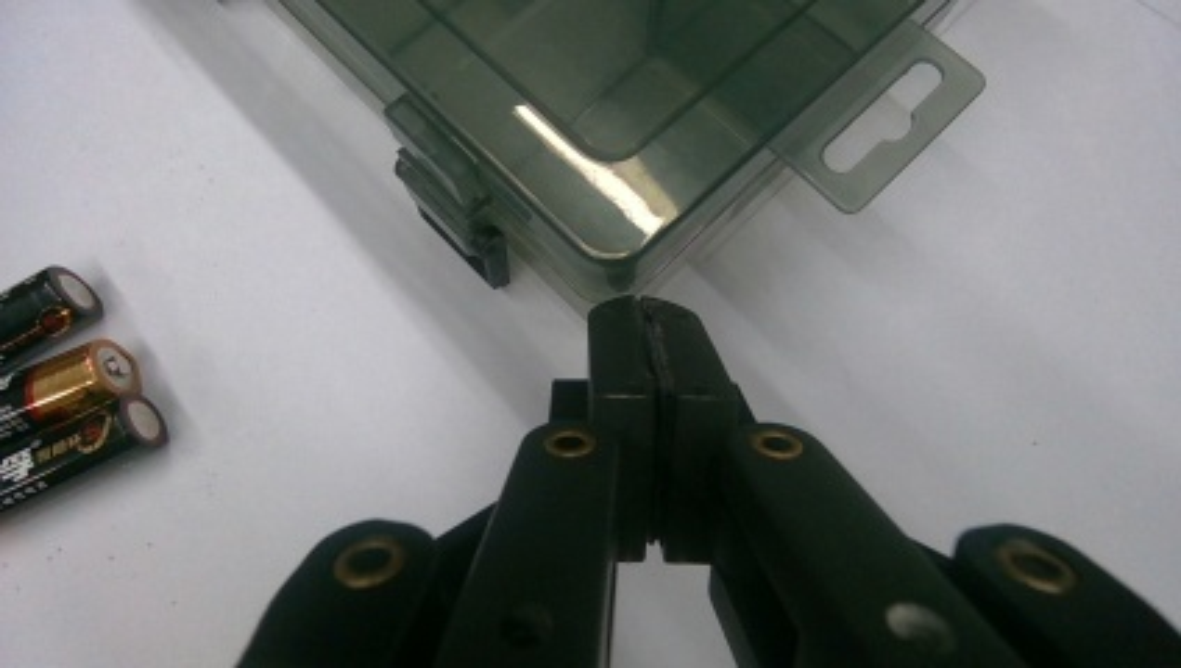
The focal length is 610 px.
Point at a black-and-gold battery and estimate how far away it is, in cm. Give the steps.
Location: (68, 382)
Endpoints: (51, 360), (72, 415)
Apparent span = √((72 − 51)² + (415 − 360)²) = 59 px
True span ≈ 1.3 cm
Depth = focal length × true span ÷ apparent span = 610 × 1.3 ÷ 59 = 13.4 cm
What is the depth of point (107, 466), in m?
0.132
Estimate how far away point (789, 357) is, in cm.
13.6
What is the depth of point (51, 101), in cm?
15.7
